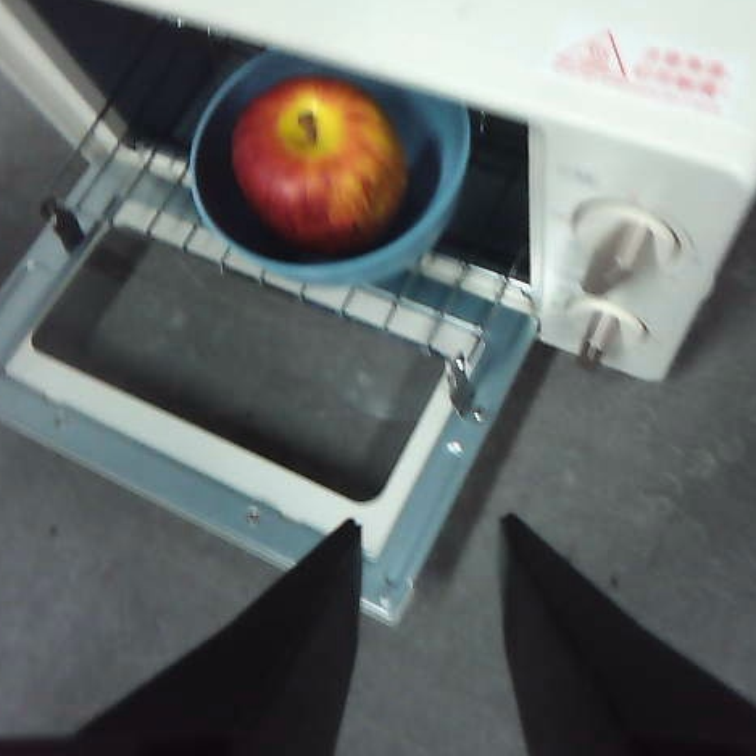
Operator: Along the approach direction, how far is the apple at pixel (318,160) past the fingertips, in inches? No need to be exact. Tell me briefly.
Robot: About 8 inches.
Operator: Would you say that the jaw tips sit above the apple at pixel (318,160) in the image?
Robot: No.
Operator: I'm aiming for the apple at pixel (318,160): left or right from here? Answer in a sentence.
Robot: That's left.
